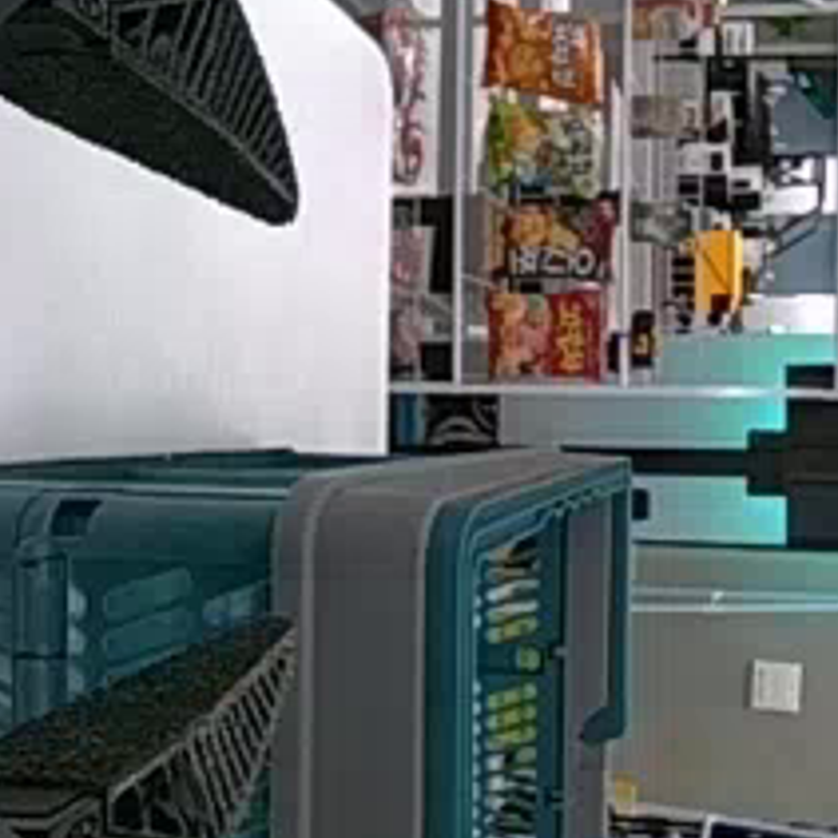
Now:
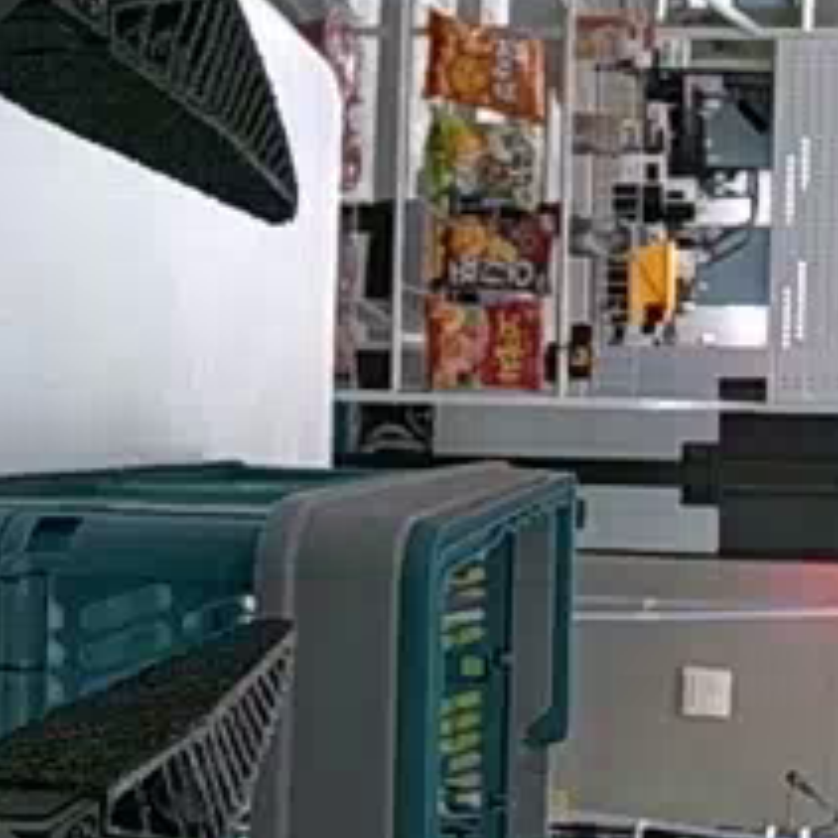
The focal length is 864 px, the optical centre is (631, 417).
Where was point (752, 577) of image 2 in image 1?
[821, 569]
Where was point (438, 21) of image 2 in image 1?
[496, 9]
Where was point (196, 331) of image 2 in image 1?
[245, 316]
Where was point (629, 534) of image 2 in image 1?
[695, 525]
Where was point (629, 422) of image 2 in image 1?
[695, 411]
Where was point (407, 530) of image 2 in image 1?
[434, 512]
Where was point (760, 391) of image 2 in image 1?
[828, 377]
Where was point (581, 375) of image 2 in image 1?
[643, 363]
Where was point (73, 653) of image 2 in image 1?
[94, 640]
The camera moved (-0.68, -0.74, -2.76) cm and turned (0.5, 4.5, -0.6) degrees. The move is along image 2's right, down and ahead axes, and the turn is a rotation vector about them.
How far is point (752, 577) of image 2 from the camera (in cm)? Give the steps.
Match in image 1: (821, 569)
Lens distortion: small
With the camera's turn undone = (821, 569) rotated by (-0.5, -4.5, 0.6) degrees = (750, 576)
Disparity in x = 750 − 752 = -2 px, too small to triangulate
Depth ≈ 227.7 cm
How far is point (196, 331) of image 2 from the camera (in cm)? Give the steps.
Match in image 1: (245, 316)
Lens distortion: small
With the camera's turn undone = (245, 316) rotated by (-0.5, -4.5, 0.6) degrees = (162, 315)
Disparity in x = 162 − 196 = -34 px
Pixels from centre = 162 − 631 = -469 px
Depth = (focal length × move right − pixels from centre × move ahead) ÷ disparity = (864 × (-0.68) − (-469) × (-2.76)) ÷ (-34) = (-587.52 − 1294.44) ÷ (-34) = -1881.96 ÷ (-34) = 55.4 cm
